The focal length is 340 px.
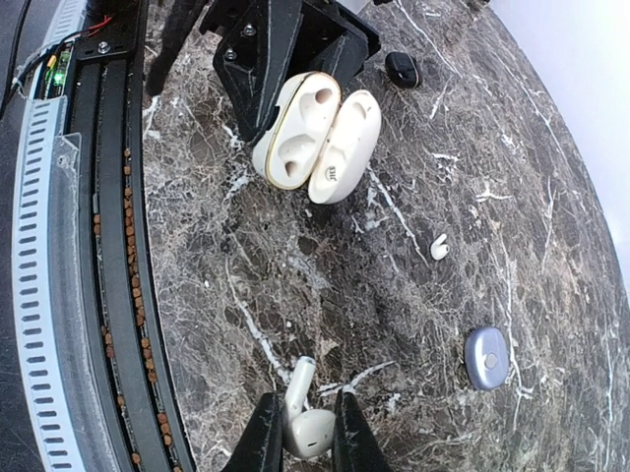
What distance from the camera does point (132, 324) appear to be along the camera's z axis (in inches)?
8.91

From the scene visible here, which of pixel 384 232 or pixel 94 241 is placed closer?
pixel 94 241

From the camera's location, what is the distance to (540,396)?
0.30 meters

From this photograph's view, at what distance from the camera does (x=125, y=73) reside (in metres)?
0.29

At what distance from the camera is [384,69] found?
0.38 metres

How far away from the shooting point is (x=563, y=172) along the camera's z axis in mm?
436

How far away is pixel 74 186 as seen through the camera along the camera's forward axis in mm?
238

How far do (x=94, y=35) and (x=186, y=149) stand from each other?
198 millimetres

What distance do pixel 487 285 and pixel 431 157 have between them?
153 millimetres

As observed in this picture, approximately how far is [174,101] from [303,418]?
0.994ft

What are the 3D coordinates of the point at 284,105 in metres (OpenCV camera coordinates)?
(-0.009, -0.055, 0.134)

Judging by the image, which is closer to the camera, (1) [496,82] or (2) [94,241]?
(2) [94,241]

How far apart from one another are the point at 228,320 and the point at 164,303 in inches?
2.01

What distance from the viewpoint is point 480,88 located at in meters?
0.43

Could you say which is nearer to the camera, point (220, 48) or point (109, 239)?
point (220, 48)

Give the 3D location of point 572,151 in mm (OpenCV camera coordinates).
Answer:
(487, -155, 469)

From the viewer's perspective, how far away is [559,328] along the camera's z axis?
0.34 meters
